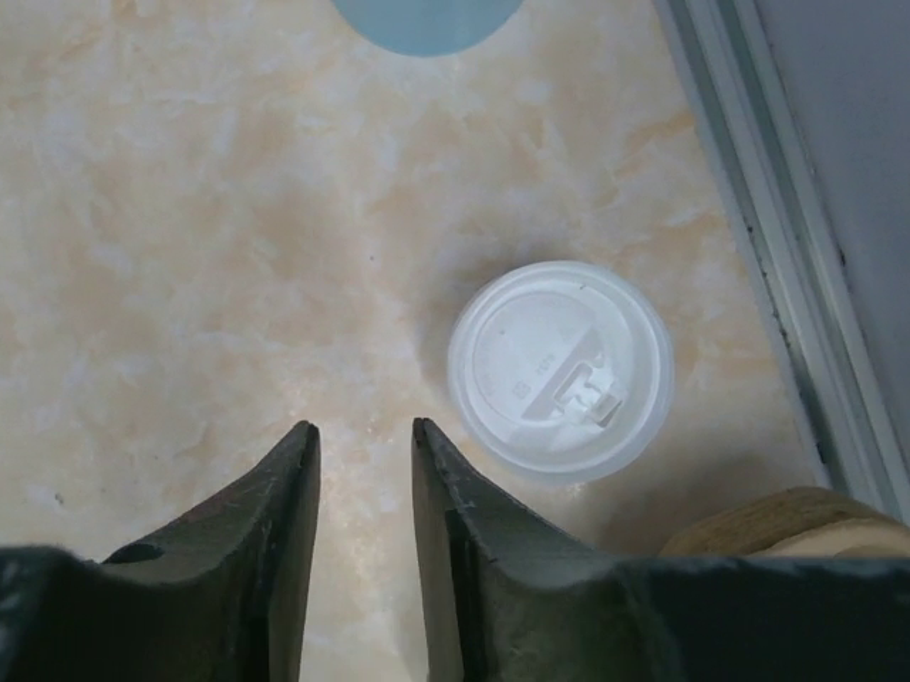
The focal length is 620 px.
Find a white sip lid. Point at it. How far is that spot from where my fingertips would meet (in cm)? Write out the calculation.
Where the fingertips would meet: pixel (365, 430), depth: about 14.9 cm
White sip lid: pixel (559, 348), depth: about 26.9 cm
Ahead = object depth - fingertip depth = 26.9 - 14.9 = 12.0 cm
Right of the fingertips: about 8.2 cm
Down from the fingertips: about -1.9 cm
Distance = sqrt(ahead^2 + right^2 + down^2) = sqrt(12.0^2 + 8.2^2 + (-1.9)^2) = 14.7 cm
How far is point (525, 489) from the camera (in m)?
0.317
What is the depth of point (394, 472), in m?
0.320
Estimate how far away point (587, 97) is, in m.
0.298
